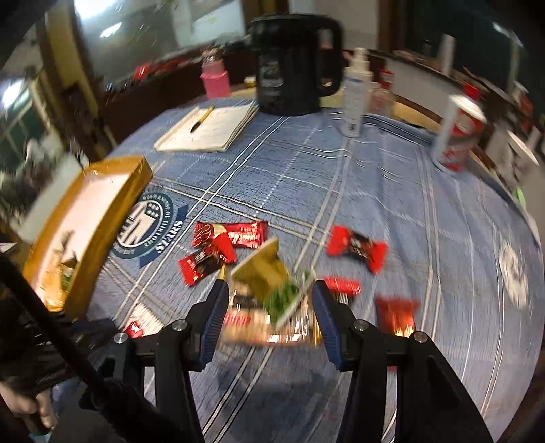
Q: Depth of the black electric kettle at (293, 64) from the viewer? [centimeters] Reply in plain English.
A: The black electric kettle at (293, 64) sits 31.1 centimeters from the camera.
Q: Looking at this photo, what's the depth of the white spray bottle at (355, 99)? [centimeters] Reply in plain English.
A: From the lens, the white spray bottle at (355, 99) is about 28.2 centimeters away.
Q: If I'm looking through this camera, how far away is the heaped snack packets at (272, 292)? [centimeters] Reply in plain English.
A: Relative to the camera, the heaped snack packets at (272, 292) sits at a depth of 15.2 centimeters.
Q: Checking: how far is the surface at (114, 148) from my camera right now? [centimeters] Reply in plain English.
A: In this image, the depth of the surface at (114, 148) is roughly 105.9 centimeters.
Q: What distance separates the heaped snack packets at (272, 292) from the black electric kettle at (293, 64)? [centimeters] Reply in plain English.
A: Going straight from the heaped snack packets at (272, 292) to the black electric kettle at (293, 64) covers 40.2 centimeters.
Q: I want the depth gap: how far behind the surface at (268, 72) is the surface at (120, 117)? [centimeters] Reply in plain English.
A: The difference in camera distance, the surface at (120, 117) minus the surface at (268, 72), is 60.6 centimeters.
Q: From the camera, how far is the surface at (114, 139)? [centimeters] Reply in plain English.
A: From the viewpoint of this photo, the surface at (114, 139) is 100.7 centimeters away.
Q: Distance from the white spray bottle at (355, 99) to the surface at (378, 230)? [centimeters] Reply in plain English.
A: The distance of the surface at (378, 230) from the white spray bottle at (355, 99) is about 23.2 centimeters.
